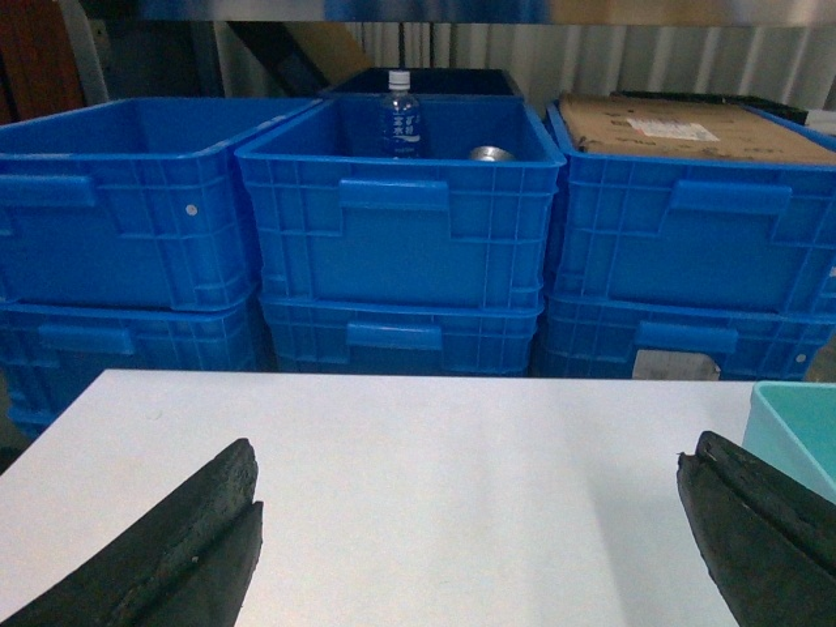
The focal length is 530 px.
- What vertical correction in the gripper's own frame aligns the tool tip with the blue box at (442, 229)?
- It's 0.11 meters down.
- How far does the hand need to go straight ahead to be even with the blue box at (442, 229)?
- 0.43 meters or so.
